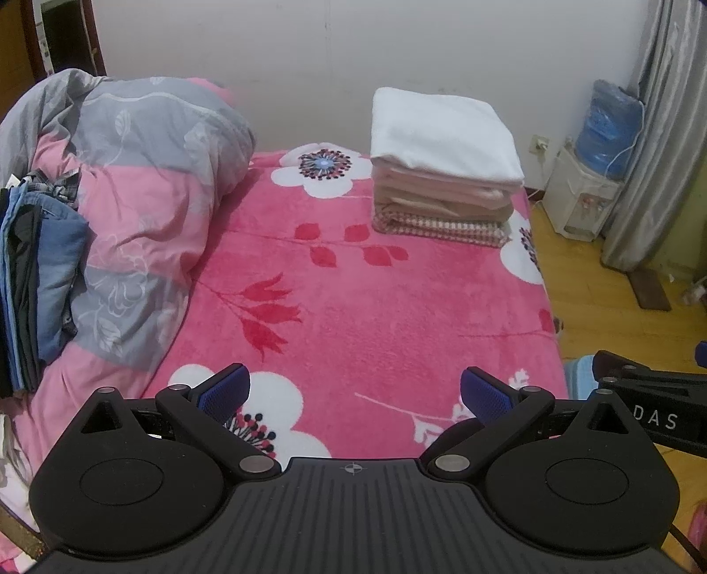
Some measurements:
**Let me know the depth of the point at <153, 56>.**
About 102 centimeters

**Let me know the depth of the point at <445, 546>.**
About 4 centimeters

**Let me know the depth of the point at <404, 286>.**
About 49 centimeters

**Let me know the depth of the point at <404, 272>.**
About 51 centimeters

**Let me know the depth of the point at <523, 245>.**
About 55 centimeters

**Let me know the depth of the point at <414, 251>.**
About 54 centimeters

